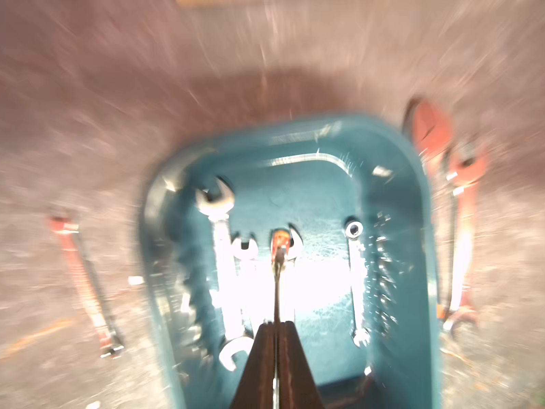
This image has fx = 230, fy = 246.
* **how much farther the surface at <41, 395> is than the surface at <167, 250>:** 55 millimeters.
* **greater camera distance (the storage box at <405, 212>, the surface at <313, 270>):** The surface at <313, 270>.
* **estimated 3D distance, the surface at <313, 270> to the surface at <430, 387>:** 105 millimeters.
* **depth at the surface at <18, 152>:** 171 millimeters.
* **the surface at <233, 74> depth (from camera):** 175 millimeters.
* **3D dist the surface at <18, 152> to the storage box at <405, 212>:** 277 millimeters.
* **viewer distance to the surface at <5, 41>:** 160 millimeters.
